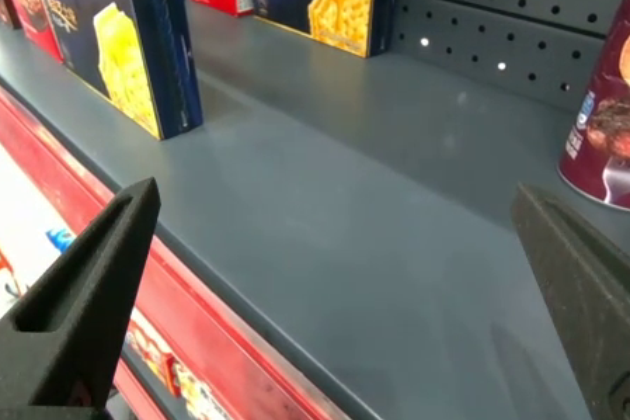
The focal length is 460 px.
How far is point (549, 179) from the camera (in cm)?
30.3
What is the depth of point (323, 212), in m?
0.269
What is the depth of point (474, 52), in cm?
40.0
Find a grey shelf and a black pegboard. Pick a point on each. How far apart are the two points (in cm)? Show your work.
Grey shelf: pixel (322, 111), depth ≈ 35.9 cm
Black pegboard: pixel (491, 34), depth ≈ 38.3 cm
Offset in the image plane ≈ 16.0 cm
Depth offset = 38.3 - 35.9 = 2.4 cm
Distance = sqrt(offset in the image plane^2 + depth offset^2) = sqrt(16.0^2 + 2.4^2) = 16.2 cm
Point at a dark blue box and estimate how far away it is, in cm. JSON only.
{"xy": [132, 41], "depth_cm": 27.3}
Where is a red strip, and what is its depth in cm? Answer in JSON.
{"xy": [209, 313], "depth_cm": 21.5}
